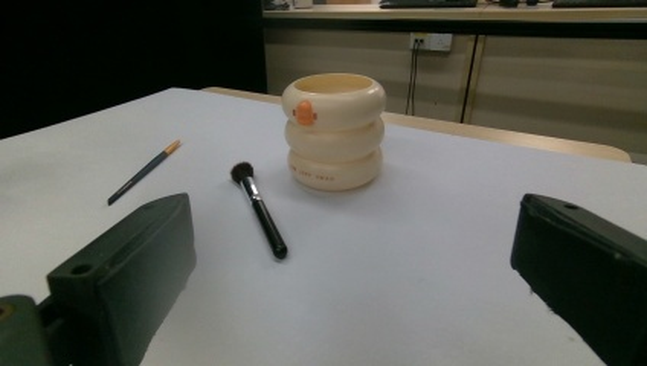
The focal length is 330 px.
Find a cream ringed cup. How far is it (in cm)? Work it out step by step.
Location: (334, 125)
Edges: (286, 132), (383, 132)
Apparent span = 383 − 286 = 97 px
Actual span ≈ 9.5 cm
Depth = focal length × actual span ÷ apparent span = 330 × 9.5 ÷ 97 = 32.3 cm
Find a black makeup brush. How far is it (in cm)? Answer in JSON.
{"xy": [258, 209], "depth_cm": 30.0}
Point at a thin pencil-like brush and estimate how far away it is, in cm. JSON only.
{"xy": [144, 171], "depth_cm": 38.8}
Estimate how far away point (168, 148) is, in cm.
43.7
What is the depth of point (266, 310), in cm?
21.8
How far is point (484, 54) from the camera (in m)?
1.366
